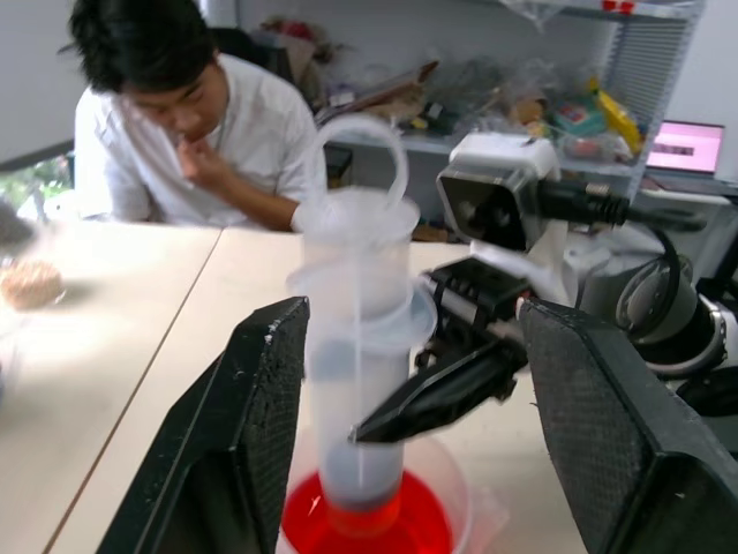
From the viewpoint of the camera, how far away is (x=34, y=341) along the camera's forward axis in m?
0.41

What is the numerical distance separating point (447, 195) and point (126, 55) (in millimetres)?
692

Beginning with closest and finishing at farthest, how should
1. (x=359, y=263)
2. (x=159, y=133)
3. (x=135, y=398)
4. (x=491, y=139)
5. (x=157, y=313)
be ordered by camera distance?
(x=359, y=263) → (x=491, y=139) → (x=135, y=398) → (x=157, y=313) → (x=159, y=133)

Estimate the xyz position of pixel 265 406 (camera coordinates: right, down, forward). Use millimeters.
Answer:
(-16, 20, 70)

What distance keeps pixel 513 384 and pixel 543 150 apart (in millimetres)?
100

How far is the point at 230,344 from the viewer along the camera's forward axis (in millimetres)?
76

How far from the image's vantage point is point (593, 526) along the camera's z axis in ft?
0.23

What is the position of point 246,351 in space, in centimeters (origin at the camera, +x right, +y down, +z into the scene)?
(-2.0, 1.2, 7.3)

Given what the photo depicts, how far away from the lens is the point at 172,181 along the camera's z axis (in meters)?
0.90

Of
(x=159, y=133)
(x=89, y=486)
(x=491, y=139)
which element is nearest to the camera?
(x=491, y=139)

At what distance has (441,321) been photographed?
215 millimetres

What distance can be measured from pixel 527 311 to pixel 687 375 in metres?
0.29

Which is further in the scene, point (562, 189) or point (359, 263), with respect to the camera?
point (562, 189)

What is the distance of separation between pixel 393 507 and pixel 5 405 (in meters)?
0.32

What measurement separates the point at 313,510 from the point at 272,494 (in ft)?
0.58

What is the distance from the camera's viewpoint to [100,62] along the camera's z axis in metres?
0.69

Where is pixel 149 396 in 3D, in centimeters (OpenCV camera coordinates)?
(-18.4, 9.7, 37.4)

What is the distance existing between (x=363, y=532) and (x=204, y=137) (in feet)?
2.57

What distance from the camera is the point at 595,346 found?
0.240ft

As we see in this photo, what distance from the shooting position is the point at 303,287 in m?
0.15

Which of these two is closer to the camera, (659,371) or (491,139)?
(491,139)

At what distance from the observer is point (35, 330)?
42.6 cm

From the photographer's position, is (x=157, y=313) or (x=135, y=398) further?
(x=157, y=313)
